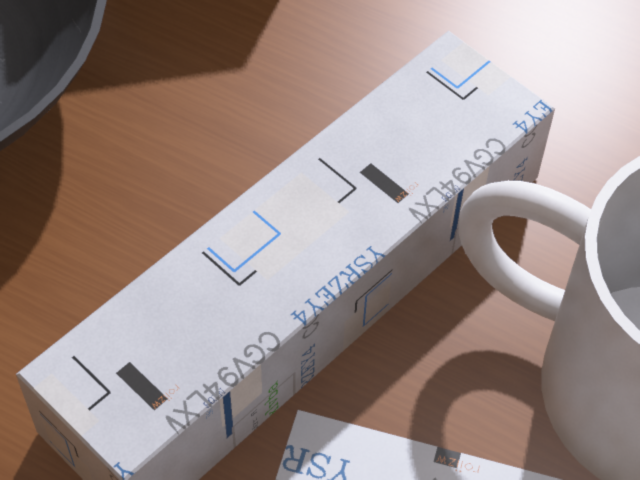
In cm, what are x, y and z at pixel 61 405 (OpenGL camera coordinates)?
(-7.1, -4.5, -37.9)

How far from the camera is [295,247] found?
16.06 inches

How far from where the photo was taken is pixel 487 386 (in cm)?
42.8

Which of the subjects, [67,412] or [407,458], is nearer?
[67,412]

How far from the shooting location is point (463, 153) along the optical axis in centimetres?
42.8

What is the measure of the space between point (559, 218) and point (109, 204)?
0.16 m

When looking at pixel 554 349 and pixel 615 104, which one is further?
pixel 615 104

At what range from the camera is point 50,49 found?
480 mm

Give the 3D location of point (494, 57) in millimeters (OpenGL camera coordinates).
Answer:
(63, 66, -500)

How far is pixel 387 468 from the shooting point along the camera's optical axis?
0.41 m

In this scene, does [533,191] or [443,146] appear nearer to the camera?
[533,191]

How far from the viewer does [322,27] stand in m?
0.51

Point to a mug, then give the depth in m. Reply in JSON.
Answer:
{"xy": [586, 315], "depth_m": 0.369}

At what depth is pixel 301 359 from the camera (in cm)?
41.0

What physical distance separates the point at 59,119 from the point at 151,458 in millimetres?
156

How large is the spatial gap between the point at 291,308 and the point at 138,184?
0.315ft

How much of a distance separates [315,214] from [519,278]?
65 mm

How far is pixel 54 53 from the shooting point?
477 mm
